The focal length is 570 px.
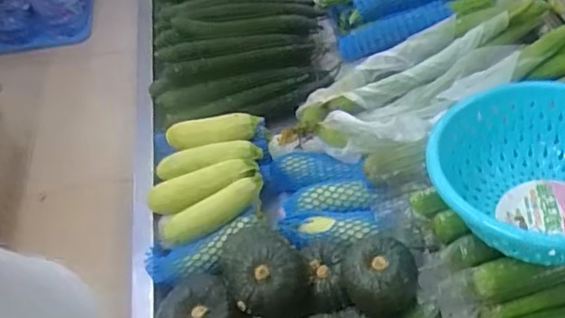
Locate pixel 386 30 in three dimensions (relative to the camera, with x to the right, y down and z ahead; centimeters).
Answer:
(21.6, -26.5, 115.8)

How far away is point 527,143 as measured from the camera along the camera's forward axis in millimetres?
867

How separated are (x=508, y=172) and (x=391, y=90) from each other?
302mm

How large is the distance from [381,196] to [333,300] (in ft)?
0.673

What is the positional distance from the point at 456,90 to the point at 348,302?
18.02 inches

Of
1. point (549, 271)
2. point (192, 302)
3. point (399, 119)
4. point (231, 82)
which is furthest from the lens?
point (231, 82)

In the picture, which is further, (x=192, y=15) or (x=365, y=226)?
(x=192, y=15)

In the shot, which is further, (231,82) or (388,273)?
(231,82)

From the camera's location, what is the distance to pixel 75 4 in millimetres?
2527

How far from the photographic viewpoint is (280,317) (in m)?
0.782

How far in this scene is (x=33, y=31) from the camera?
8.376ft

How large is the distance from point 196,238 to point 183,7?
1.745 ft

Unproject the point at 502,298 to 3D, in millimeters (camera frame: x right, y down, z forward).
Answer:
(303, 191, 751)

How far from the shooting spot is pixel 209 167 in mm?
971

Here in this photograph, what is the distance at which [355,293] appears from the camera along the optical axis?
751mm

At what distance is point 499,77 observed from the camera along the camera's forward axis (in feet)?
3.261

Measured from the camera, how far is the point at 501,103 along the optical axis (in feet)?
2.822

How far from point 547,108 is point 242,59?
58.8 cm

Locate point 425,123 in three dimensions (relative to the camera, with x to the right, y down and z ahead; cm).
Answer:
(25.9, -6.4, 100.6)

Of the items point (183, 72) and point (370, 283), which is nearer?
point (370, 283)

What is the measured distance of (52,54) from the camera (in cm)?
251.4

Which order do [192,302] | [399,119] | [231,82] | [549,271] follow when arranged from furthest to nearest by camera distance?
[231,82]
[399,119]
[192,302]
[549,271]

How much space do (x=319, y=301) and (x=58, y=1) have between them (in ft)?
7.027
